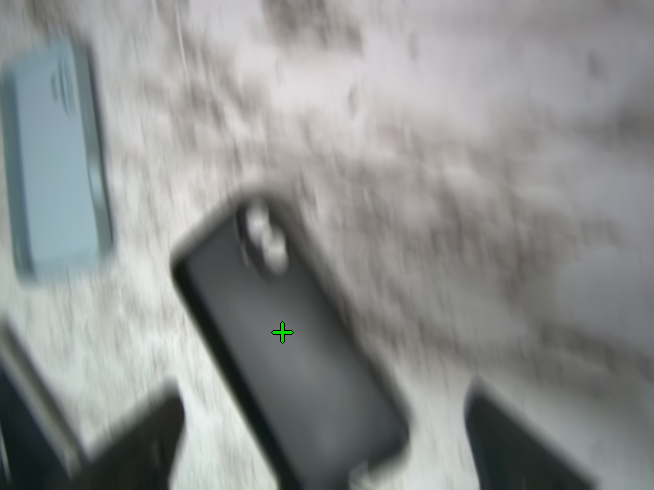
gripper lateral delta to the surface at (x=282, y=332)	left 23 mm
